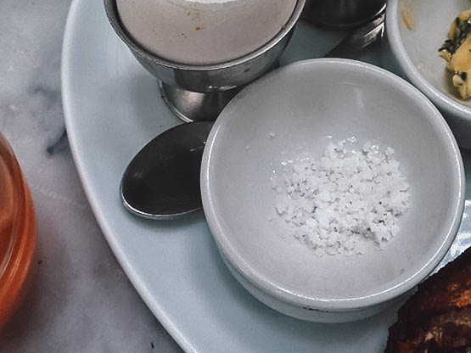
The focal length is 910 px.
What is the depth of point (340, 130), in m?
0.253
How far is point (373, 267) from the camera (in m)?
0.228
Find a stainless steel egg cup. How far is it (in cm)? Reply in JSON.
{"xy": [203, 78], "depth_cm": 22.7}
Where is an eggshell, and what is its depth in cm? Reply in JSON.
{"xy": [201, 15], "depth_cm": 21.6}
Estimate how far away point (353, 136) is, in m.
0.252
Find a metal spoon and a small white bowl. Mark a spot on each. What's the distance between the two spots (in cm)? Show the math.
Metal spoon: pixel (183, 150), depth: about 24.1 cm
Small white bowl: pixel (309, 130), depth: about 25.2 cm
Difference in the image plane: about 3.3 cm
Depth difference = 25.2 - 24.1 = 1.1 cm
Distance = sqrt(difference in the image plane^2 + depth difference^2) = sqrt(3.3^2 + 1.1^2) = 3.5 cm
